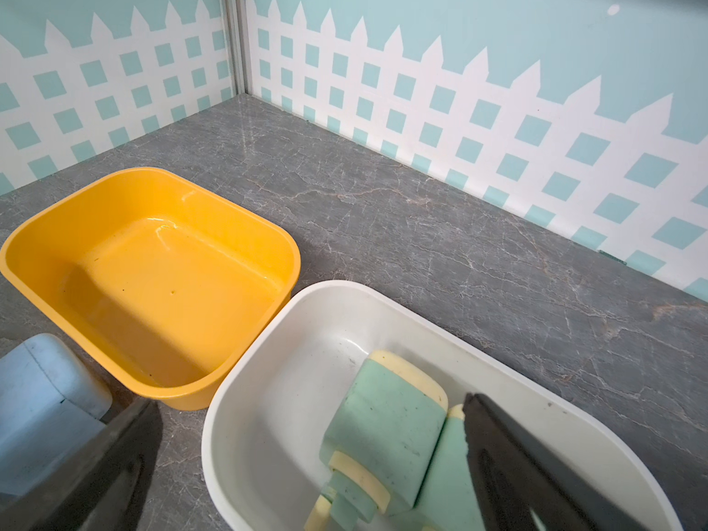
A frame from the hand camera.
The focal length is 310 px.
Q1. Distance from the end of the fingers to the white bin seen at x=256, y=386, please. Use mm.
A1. 149

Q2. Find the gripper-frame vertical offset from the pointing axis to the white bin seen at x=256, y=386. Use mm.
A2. down by 102

